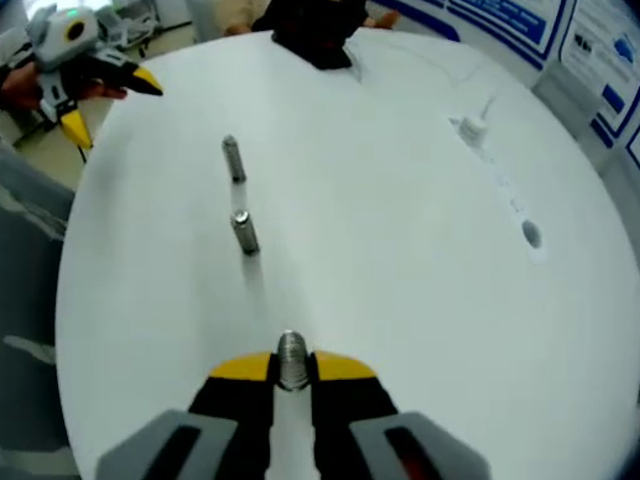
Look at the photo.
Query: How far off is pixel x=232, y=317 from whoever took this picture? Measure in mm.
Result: Around 198mm.
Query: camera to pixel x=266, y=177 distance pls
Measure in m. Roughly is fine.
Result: 0.27m, roughly.
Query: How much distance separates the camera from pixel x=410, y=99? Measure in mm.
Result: About 370mm.
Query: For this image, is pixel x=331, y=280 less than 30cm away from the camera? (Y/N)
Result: Y.
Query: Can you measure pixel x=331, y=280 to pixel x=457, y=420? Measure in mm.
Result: About 180mm apart.
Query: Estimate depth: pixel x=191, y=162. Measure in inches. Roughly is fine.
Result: 11in.
